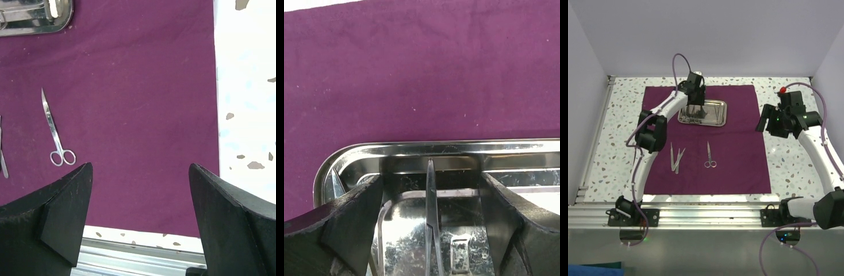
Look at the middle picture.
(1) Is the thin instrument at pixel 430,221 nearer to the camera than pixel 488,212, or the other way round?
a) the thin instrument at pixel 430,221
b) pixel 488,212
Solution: b
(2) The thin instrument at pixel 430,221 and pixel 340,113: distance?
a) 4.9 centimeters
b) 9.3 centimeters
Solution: b
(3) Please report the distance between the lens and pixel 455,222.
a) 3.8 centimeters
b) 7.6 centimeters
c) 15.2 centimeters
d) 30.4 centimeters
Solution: c
